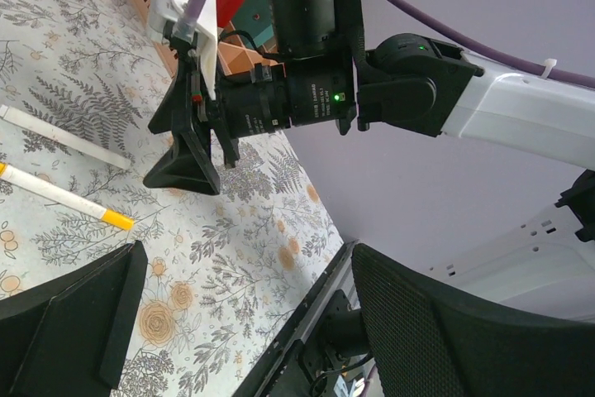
- jaw tip to the marker near column 26, row 181 distance (cm): 22.8
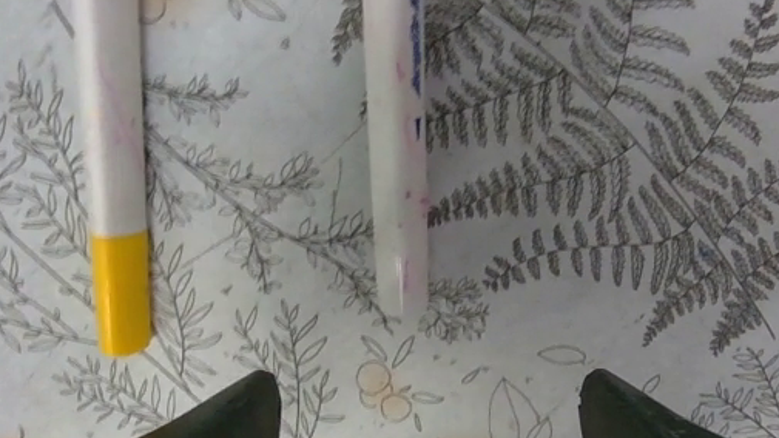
- jaw tip to the marker near column 124, row 210 distance (cm): 7.9
